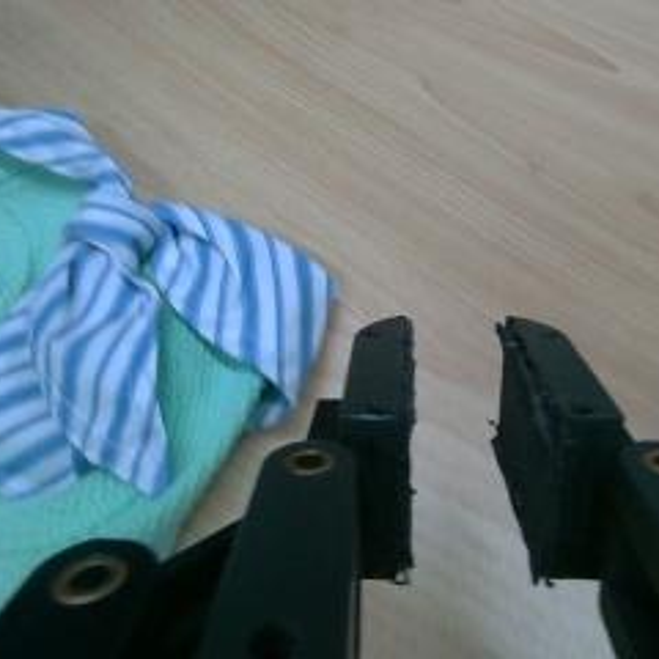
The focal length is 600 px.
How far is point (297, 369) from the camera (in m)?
0.15
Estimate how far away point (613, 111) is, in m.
0.22
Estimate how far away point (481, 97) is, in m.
0.22
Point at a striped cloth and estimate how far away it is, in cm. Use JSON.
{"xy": [56, 405], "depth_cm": 14.6}
